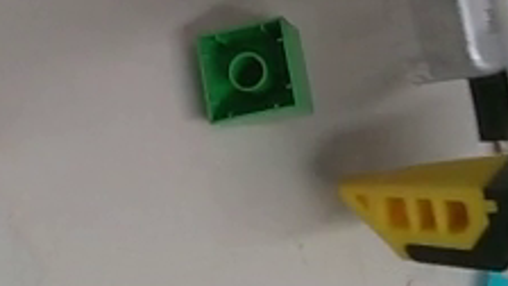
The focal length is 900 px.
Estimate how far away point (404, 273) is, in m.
0.333
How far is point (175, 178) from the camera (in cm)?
30.2
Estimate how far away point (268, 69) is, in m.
0.304
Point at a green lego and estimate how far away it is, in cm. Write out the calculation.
Pixel: (252, 69)
Edge pixels: (202, 80), (305, 64)
Size in pixels = sqrt((305 - 202)^2 + (80 - 64)^2) = 104 px
Real size: about 3.6 cm
Distance = focal length * real size / size in pixels = 900 * 3.6 / 104 = 31.2 cm
